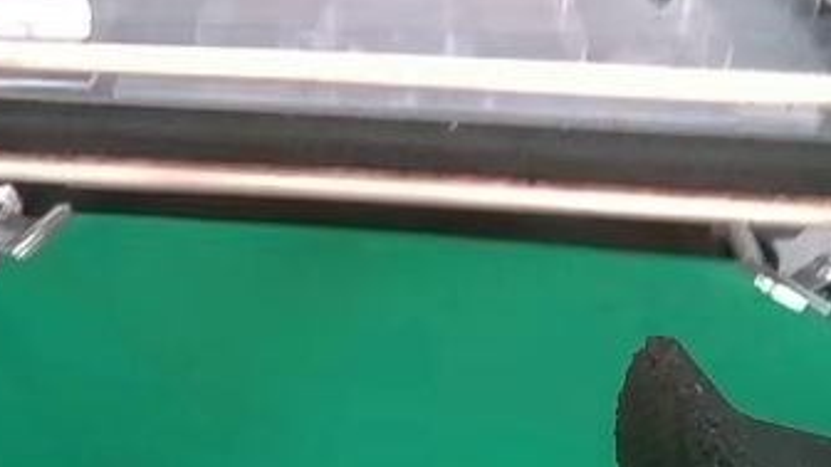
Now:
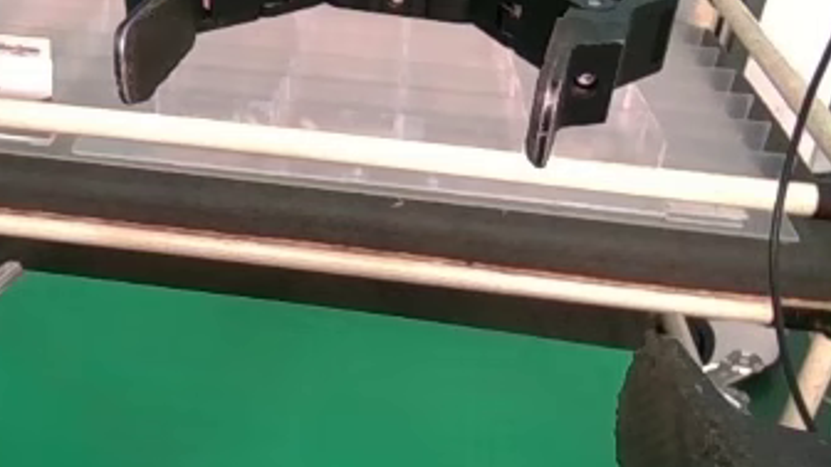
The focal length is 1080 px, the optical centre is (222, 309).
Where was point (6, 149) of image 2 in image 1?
[46, 96]
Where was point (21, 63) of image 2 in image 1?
[56, 5]
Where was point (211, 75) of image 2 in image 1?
[252, 7]
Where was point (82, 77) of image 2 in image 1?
[119, 17]
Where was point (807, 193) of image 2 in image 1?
out of view
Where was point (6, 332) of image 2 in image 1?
[56, 279]
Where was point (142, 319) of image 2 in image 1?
[199, 255]
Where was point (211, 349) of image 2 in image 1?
[272, 281]
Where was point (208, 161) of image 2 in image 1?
[255, 95]
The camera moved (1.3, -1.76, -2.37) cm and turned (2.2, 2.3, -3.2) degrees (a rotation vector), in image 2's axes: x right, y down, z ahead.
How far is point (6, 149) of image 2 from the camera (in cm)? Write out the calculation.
Match in image 1: (46, 96)
Lens distortion: small
With the camera's turn undone = (46, 96) rotated by (-2.2, -2.3, 3.2) degrees = (14, 127)
Shift in y = 127 - 149 = -22 px
Pixels from centre = 127 - 309 = -182 px
Depth = (focal length · move down - pixels from centre · move ahead) / shift = (1080 · (-1.76) - (-182) · (-2.37)) / (-22) = (-1900.8 - 431.34) / (-22) = -2332.14 / (-22) = 106.0 cm
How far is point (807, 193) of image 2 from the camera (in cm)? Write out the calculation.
Match in image 1: out of view, so can't triangulate
Depth by eye ≈ 92.3 cm
